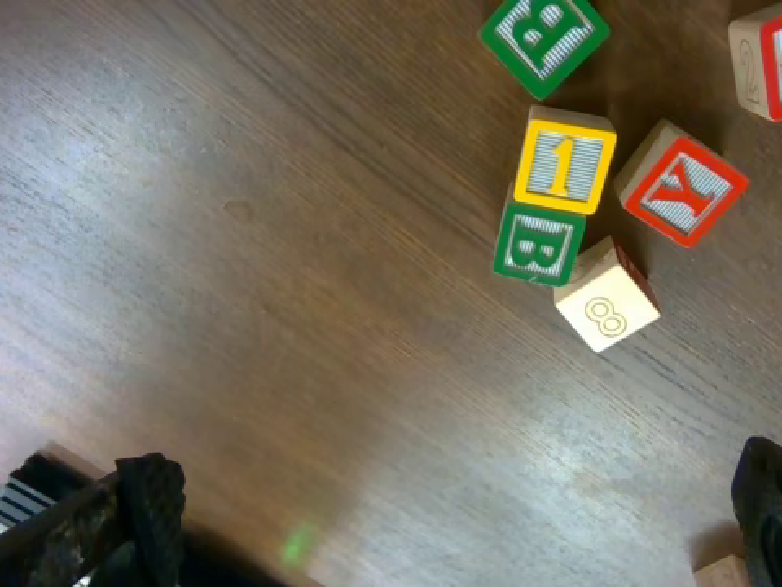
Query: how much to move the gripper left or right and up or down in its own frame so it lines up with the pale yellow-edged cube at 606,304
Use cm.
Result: 6.5 centimeters to the right / 2.2 centimeters down
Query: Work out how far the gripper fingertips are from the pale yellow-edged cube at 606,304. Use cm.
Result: 13.3 centimeters
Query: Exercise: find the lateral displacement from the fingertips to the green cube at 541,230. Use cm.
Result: 3.8 centimeters to the right
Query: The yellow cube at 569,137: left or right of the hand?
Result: Right
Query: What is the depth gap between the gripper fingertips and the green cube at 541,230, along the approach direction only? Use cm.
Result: 11.7 centimeters
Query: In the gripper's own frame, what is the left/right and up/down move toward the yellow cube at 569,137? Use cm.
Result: 4.4 centimeters to the right / 4.1 centimeters up
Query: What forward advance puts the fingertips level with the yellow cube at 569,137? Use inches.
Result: 4.5 inches
